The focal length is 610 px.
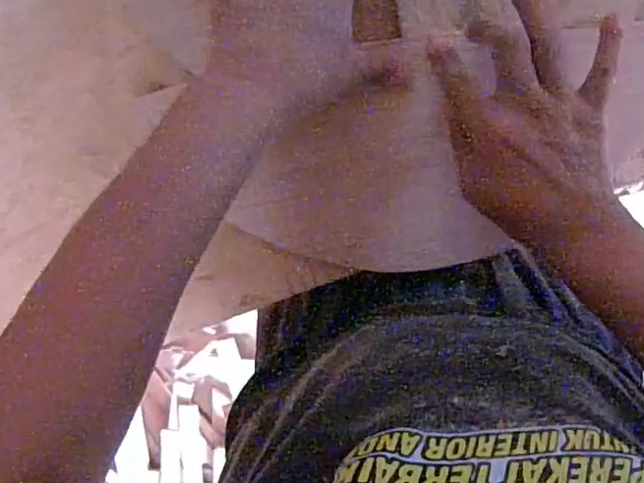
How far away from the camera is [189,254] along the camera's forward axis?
297 mm

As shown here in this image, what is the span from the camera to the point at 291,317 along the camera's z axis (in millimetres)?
521

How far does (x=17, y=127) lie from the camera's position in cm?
43.1

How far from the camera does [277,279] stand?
1.571ft

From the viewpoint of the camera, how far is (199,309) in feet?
1.61

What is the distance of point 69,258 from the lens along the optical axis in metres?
0.27

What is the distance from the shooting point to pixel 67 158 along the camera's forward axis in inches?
17.74

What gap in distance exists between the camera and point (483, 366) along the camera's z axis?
0.27 metres

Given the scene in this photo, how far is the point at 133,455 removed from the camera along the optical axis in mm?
1475
